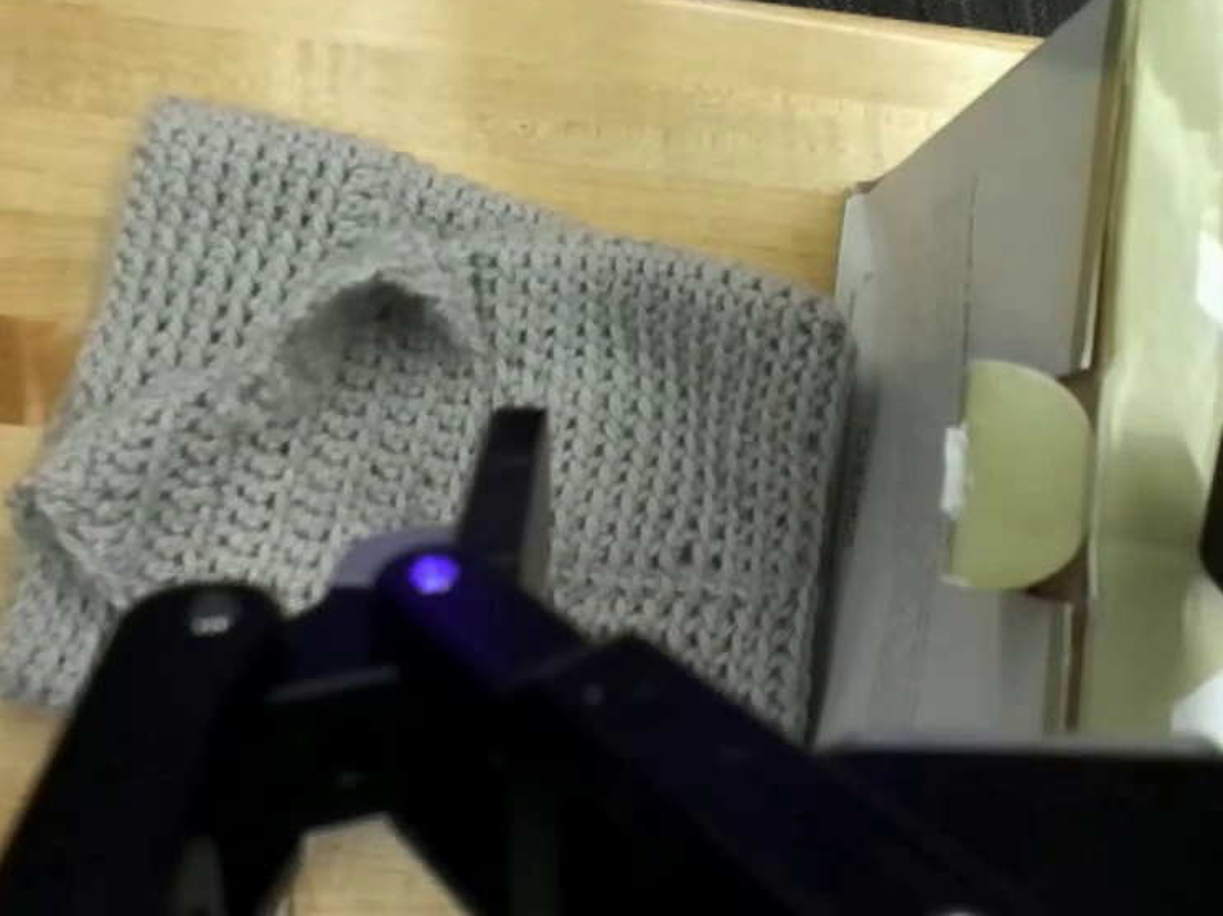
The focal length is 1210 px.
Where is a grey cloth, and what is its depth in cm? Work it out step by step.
Pixel: (637, 406)
Endpoints: (64, 398), (826, 496)
Apparent size = √((826 - 64)² + (496 - 398)²) = 768 px
Physical size ≈ 18.0 cm
Depth = focal length · physical size / apparent size = 1210 · 18.0 / 768 = 28.4 cm
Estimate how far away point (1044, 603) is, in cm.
17.2
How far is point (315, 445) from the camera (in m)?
0.282
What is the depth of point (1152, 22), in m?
0.173
